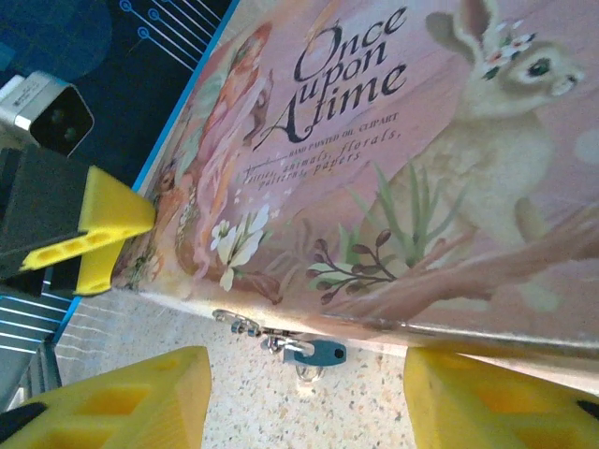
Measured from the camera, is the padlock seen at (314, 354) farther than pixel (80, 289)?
no
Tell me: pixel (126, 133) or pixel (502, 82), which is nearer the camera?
pixel (502, 82)
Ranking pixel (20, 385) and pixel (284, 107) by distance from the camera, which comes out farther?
pixel (20, 385)
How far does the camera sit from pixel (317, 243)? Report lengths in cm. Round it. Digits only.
10
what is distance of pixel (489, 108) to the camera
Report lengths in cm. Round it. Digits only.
8
